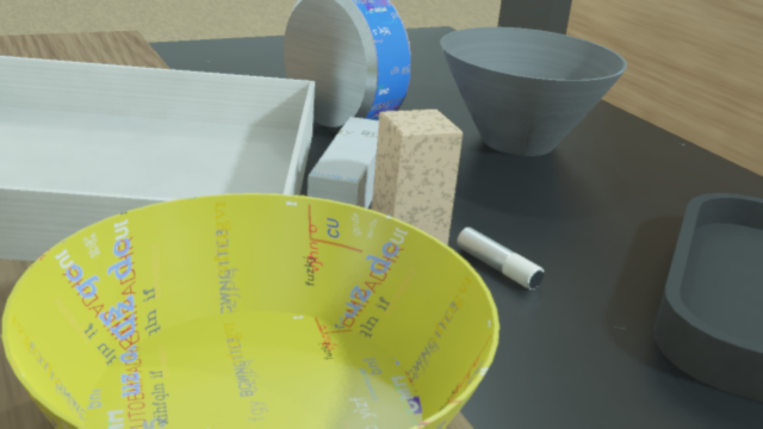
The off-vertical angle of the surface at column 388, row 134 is 0°.
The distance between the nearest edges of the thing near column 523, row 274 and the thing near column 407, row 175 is 0.01 m.
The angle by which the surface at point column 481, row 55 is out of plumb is 29°.
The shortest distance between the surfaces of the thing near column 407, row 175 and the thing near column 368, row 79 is 0.10 m.
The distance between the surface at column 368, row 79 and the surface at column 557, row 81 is 0.10 m.
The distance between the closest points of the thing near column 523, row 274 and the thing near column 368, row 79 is 0.12 m.
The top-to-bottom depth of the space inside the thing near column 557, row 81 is 0.05 m.
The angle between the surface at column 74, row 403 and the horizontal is 64°.
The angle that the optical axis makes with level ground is 26°.
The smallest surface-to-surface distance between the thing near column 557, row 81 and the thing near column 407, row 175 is 0.09 m.
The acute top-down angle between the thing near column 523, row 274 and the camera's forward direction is 42°.
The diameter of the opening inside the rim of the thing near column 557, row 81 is 0.11 m.
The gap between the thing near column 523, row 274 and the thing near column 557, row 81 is 0.10 m.
